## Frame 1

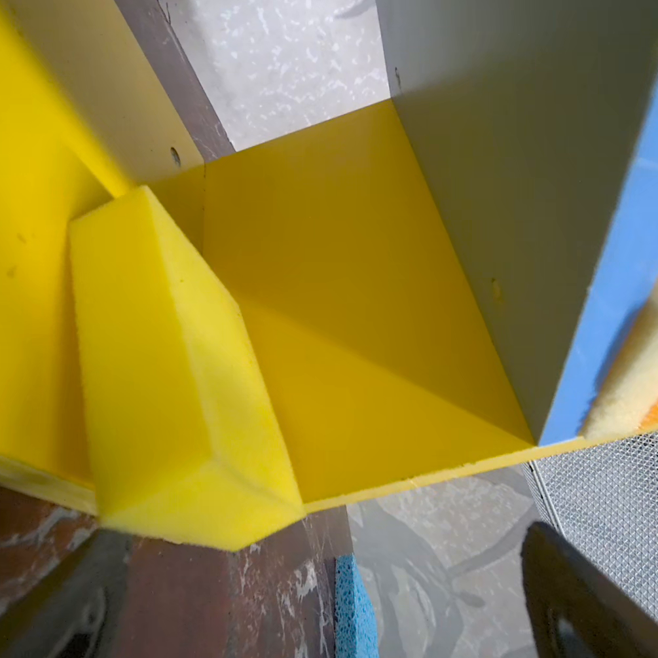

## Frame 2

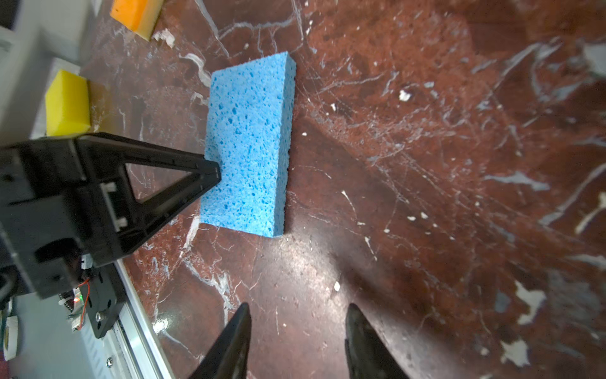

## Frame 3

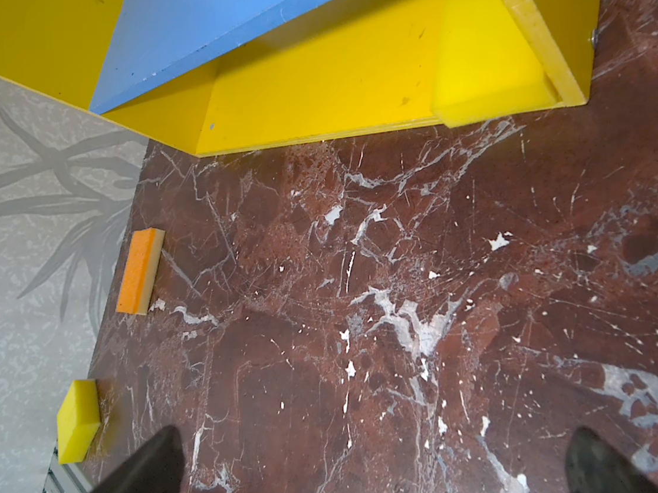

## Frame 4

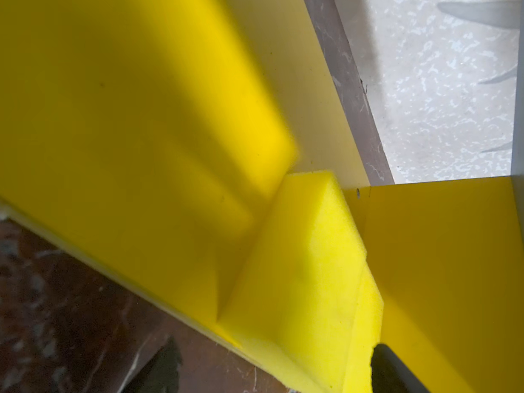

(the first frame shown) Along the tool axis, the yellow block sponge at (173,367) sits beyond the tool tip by 1 in.
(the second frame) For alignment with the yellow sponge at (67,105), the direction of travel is left.
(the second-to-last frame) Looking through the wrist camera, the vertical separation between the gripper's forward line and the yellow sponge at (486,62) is 2 in up.
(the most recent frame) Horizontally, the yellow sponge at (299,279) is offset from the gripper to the right.
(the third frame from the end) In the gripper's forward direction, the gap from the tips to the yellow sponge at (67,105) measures 11 in.
